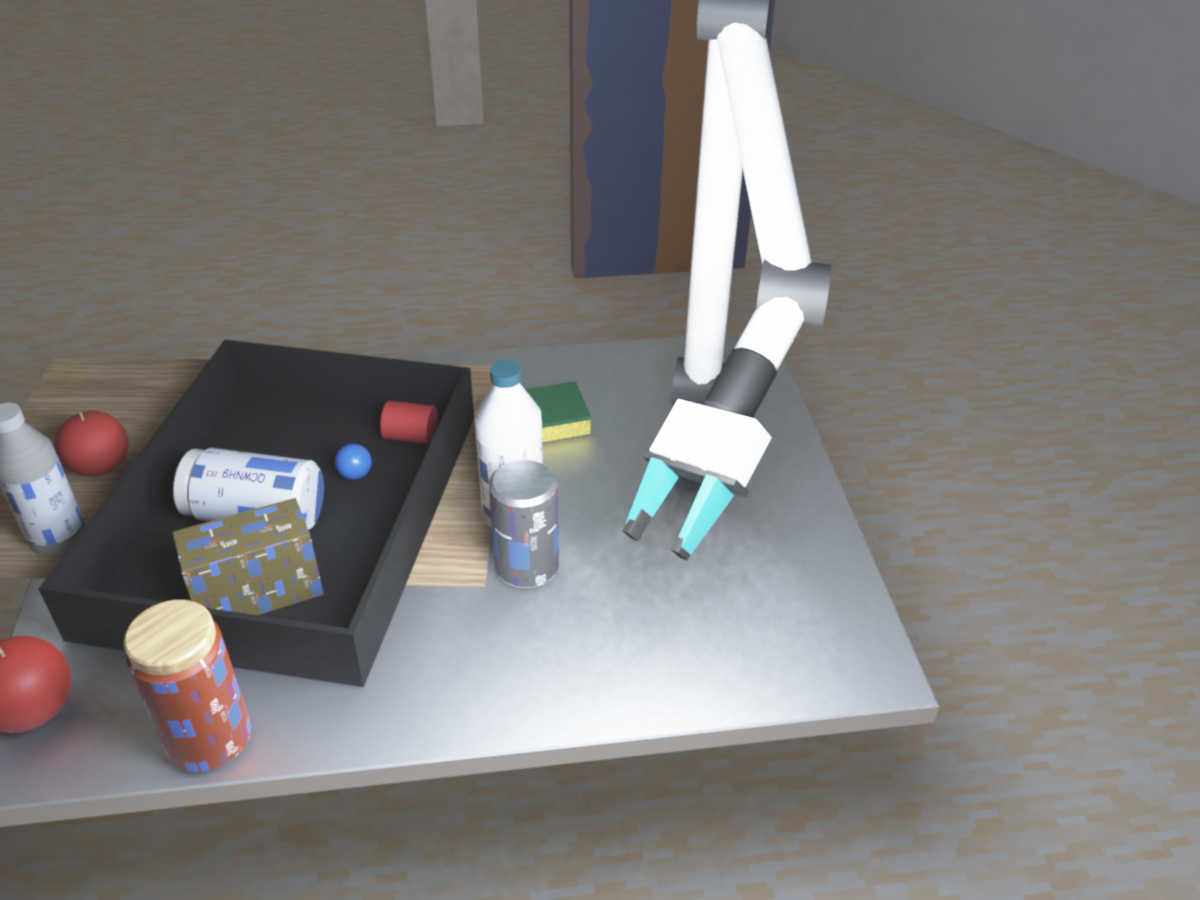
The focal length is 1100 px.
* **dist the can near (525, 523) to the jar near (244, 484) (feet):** 1.0
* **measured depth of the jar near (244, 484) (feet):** 3.7
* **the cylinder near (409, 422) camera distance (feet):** 4.1
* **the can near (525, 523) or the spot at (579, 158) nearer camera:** can near (525, 523)
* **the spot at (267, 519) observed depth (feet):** 3.5
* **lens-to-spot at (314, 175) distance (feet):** 10.2
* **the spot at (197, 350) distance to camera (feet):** 8.1
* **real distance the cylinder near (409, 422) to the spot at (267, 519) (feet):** 0.8
